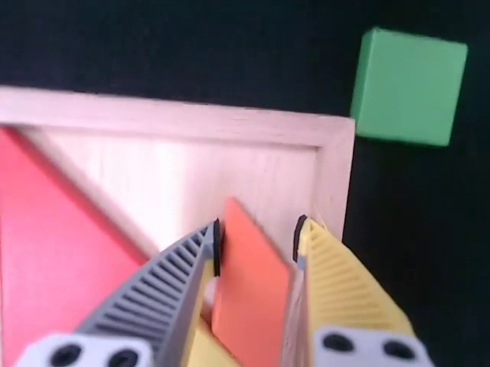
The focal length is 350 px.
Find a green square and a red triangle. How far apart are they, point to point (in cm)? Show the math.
Green square: at (409, 85), depth: about 12.0 cm
Red triangle: at (62, 253), depth: about 12.4 cm
Gap across the image: about 13.5 cm
Depth gap = 12.4 - 12.0 = 0.4 cm
Straight-line distance = sqrt(gap across the image^2 + depth gap^2) = sqrt(13.5^2 + 0.4^2) = 13.5 cm
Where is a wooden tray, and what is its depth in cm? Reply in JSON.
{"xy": [230, 126], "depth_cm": 12.3}
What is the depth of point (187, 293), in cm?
9.3
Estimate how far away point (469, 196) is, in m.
0.137
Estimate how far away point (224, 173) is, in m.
0.129
